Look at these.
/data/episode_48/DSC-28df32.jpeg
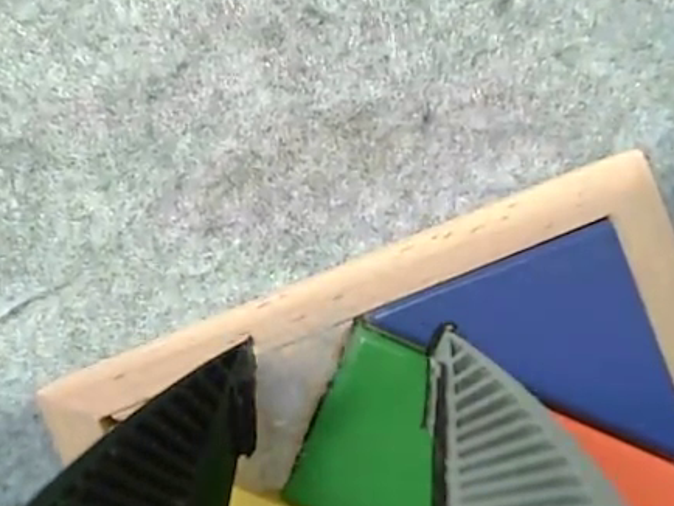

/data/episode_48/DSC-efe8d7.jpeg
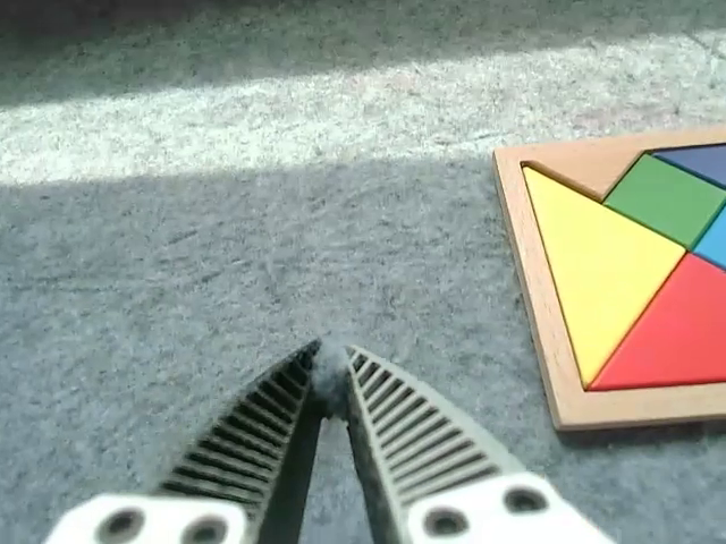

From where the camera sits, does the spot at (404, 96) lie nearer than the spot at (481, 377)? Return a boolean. False
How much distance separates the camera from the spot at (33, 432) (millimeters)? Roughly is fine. Around 184 mm.
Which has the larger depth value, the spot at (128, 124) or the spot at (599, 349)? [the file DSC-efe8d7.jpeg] The spot at (128, 124), it's more distant.
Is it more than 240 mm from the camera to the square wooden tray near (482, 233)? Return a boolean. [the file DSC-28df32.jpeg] False
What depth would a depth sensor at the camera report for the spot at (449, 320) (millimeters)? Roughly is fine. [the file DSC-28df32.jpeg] Roughly 131 mm.
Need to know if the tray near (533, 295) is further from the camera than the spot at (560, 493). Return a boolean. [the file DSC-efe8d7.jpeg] True
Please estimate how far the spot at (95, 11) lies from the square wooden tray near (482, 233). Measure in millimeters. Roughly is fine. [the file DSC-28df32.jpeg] 85 mm
